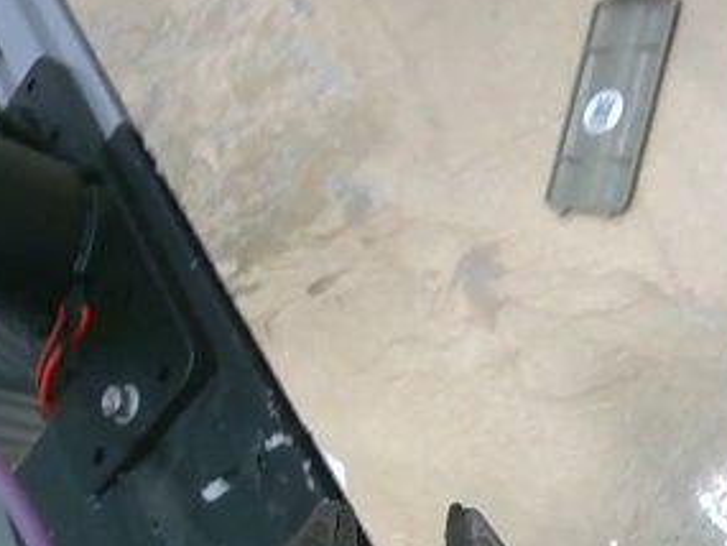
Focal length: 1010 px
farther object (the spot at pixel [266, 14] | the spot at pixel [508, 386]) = spot at pixel [266, 14]
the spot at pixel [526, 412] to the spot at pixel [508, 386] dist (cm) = 0.9
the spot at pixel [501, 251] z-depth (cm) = 26.6
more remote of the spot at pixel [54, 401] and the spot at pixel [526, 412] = spot at pixel [54, 401]
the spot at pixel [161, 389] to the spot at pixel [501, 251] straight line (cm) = 12.8
